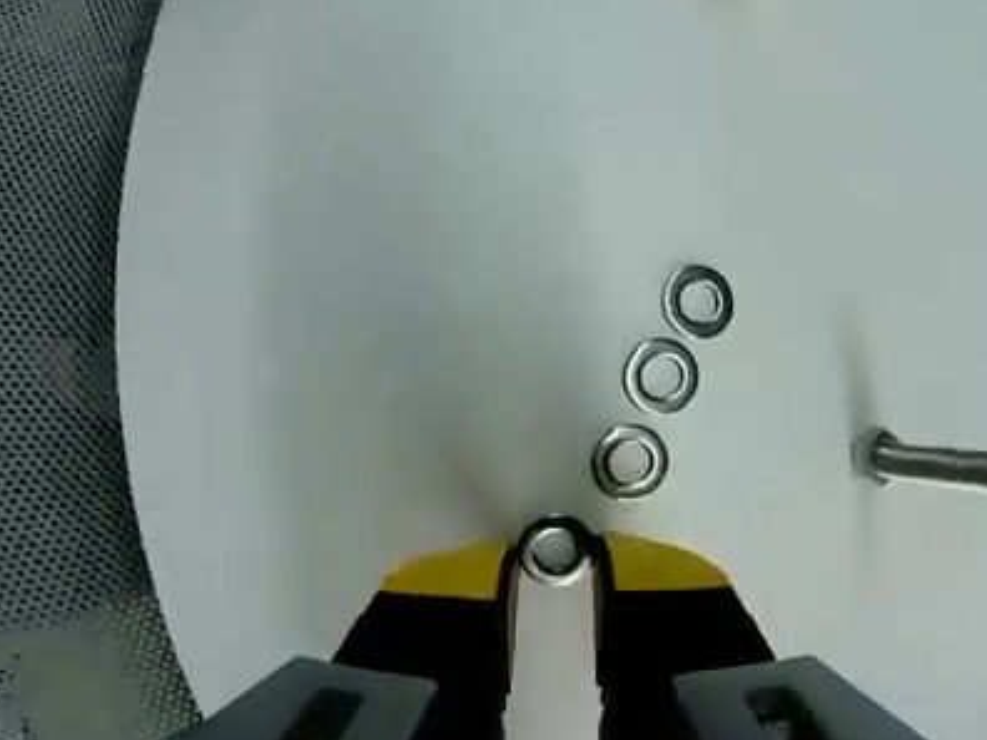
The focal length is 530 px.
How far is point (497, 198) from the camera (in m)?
0.137
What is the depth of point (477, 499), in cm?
12.5
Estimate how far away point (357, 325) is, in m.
0.131
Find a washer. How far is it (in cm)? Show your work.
Pixel: (694, 275)
Edge pixels: (699, 265), (699, 337)
Size in pixels = 337 - 265 = 72 px
Actual size ~ 1.9 cm
Distance = focal length * actual size / size in pixels = 530 * 1.9 / 72 = 14.0 cm
